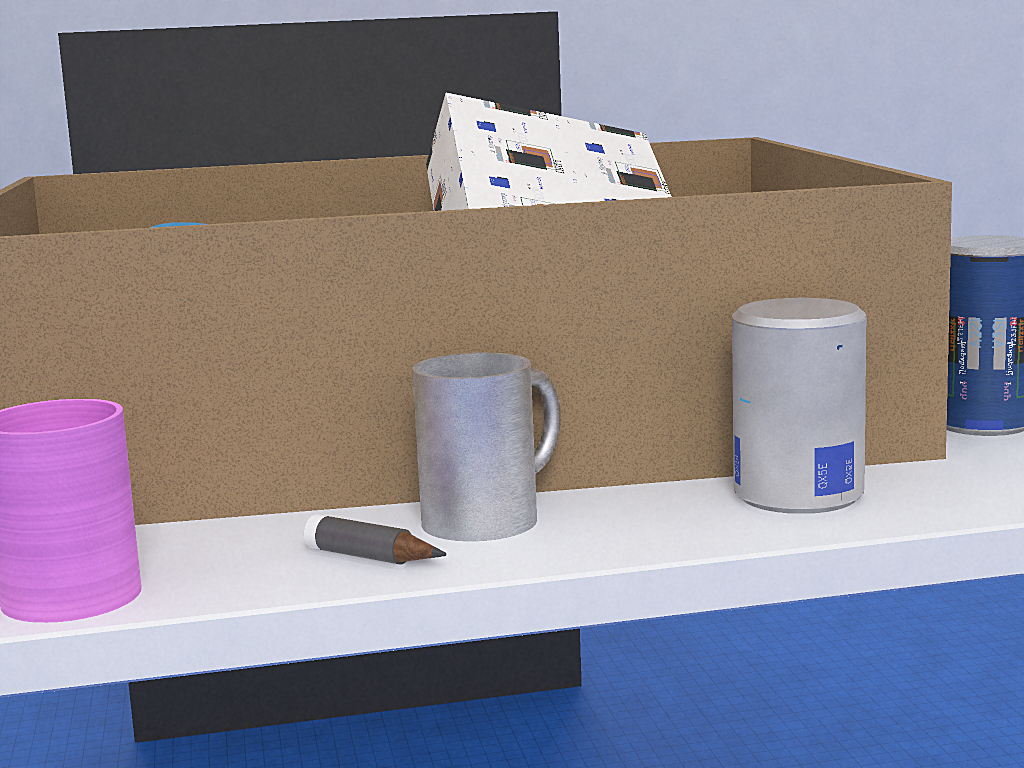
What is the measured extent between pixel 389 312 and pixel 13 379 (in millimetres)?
213

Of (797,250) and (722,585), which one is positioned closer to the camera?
(722,585)

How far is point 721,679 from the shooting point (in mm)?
2670

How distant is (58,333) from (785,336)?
40.1 centimetres

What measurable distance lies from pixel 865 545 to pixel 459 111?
47.9cm

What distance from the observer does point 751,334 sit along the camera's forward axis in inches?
33.08

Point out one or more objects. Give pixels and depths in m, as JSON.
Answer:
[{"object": "can", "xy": [986, 336], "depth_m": 0.971}]

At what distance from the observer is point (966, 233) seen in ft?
10.992

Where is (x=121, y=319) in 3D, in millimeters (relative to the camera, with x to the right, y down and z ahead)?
(-218, -36, 858)

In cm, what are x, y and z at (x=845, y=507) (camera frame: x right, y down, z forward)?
(18.7, 6.9, 86.0)

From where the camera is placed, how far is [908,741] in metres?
2.415

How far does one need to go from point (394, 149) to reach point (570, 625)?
170.7cm

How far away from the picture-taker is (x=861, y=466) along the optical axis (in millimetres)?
861

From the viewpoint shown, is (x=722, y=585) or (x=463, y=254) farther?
(x=463, y=254)

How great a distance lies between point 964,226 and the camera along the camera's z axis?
3347mm

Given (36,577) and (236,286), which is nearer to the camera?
(36,577)

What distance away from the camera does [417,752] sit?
2.451m

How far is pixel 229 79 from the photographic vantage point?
2.329 metres
